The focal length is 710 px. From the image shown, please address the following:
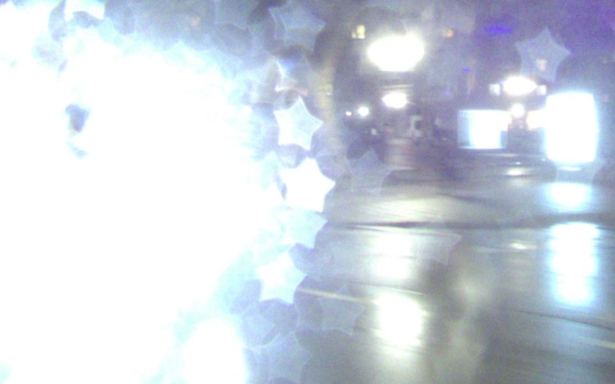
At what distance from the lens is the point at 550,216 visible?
42.1 feet

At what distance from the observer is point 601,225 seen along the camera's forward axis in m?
12.3

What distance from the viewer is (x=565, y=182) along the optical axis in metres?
19.0

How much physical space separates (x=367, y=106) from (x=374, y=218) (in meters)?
62.6

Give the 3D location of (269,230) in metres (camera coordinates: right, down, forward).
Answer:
(-0.64, 0.65, 12.53)

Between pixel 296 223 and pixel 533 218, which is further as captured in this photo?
pixel 296 223

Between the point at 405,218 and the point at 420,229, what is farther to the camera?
the point at 405,218

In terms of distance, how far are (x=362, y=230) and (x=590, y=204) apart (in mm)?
5325

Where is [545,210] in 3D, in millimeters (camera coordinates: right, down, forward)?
(4659, 338, 13663)

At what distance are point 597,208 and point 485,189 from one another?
419 centimetres

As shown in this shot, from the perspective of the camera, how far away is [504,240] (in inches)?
423

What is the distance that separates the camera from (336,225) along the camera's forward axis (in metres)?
12.7

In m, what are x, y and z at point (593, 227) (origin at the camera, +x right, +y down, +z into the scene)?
(5.12, 0.61, 12.56)

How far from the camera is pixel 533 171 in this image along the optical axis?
23.5 metres

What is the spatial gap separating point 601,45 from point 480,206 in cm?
5944

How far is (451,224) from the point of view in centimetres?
1203

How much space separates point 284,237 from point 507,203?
478 centimetres

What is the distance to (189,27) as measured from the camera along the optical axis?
33251mm

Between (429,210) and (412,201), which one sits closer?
(429,210)

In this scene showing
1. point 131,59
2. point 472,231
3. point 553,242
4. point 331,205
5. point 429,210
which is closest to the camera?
point 553,242

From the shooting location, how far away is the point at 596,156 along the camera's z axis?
18.2 m

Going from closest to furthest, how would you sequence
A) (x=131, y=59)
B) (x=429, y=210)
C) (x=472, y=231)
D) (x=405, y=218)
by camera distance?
(x=472, y=231) → (x=405, y=218) → (x=429, y=210) → (x=131, y=59)

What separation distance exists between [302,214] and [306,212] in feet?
0.34
